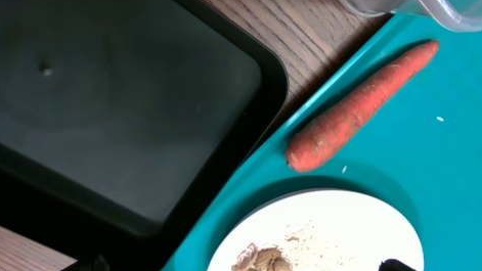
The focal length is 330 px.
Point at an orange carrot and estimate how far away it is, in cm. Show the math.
Position in the image: (326, 134)
Edge pixels: (290, 166), (436, 41)
Apparent size = sqrt((436 - 290)**2 + (166 - 41)**2) = 192 px
Actual size ~ 12.9 cm
Depth = focal length * actual size / apparent size = 330 * 12.9 / 192 = 22.2 cm
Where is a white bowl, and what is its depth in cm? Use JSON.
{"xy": [356, 223], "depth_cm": 26.9}
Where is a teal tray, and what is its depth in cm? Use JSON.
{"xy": [458, 170], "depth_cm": 27.1}
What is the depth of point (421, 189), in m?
0.275
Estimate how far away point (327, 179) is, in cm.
26.4
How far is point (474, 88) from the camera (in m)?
0.246
